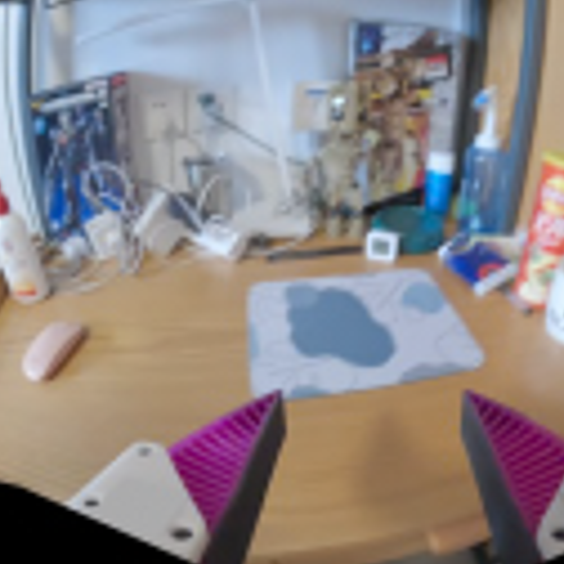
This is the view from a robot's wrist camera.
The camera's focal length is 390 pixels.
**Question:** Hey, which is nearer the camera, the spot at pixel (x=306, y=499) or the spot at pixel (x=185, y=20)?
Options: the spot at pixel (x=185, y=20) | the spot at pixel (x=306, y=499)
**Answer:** the spot at pixel (x=306, y=499)

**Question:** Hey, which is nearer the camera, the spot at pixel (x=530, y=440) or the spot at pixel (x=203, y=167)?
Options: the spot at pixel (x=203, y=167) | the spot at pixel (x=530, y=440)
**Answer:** the spot at pixel (x=530, y=440)

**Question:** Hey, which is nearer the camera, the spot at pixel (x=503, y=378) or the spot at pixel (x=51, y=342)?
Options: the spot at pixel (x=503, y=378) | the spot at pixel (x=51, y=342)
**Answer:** the spot at pixel (x=503, y=378)

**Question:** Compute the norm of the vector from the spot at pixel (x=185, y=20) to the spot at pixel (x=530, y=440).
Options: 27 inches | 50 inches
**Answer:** 27 inches

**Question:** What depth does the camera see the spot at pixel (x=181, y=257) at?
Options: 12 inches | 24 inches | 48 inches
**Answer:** 24 inches

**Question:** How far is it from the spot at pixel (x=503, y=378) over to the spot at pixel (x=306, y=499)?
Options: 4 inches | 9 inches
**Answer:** 9 inches

